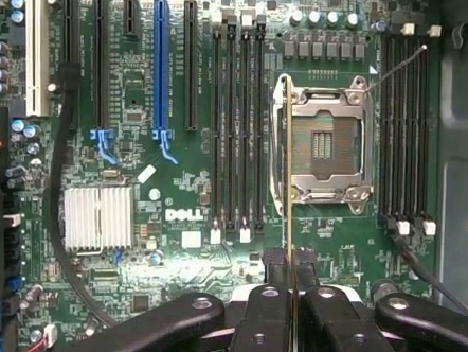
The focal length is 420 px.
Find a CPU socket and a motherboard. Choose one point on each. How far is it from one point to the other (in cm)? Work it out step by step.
CPU socket: at (333, 119), depth: about 30.6 cm
Motherboard: at (234, 66), depth: about 29.8 cm
Difference across the image: about 8.1 cm
Depth difference = 30.6 - 29.8 = 0.8 cm
Straight-line distance = sqrt(difference across the image^2 + depth difference^2) = sqrt(8.1^2 + 0.8^2) = 8.1 cm
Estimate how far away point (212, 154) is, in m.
0.300
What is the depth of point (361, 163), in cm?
31.0
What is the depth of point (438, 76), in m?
0.318
